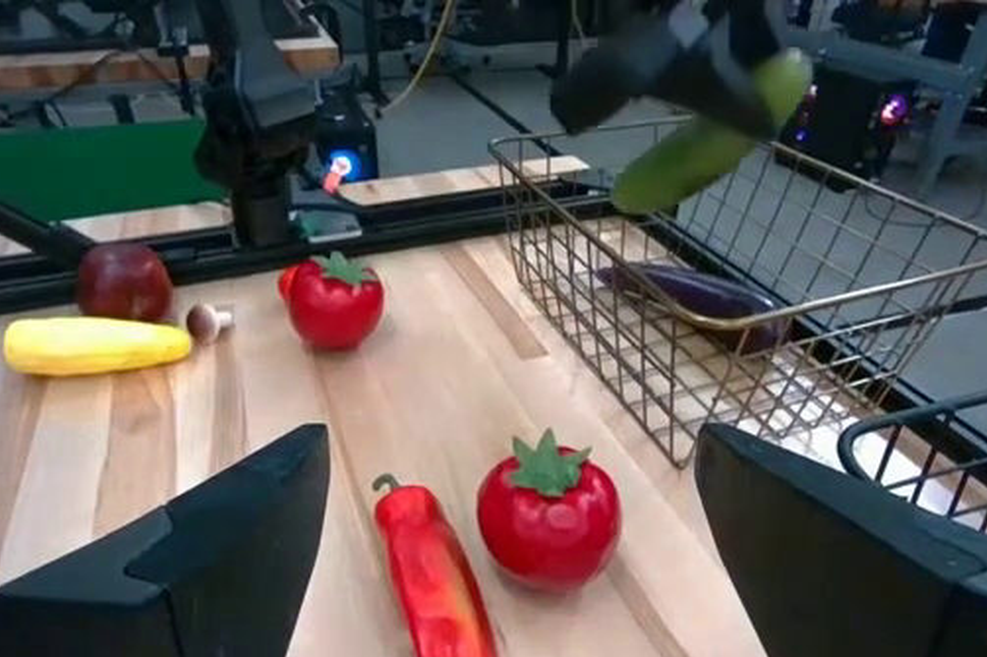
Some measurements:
Q1. If the gripper slid straight sideways into the green cucumber, which side of the green cucumber, as the camera sees it, would not take the hit, left or right?
A1. right

Q2. Along the camera's left-right direction, which way would the tomato located at column 547, row 502 have to move to get closer to the green cucumber: left or right?
A2. right

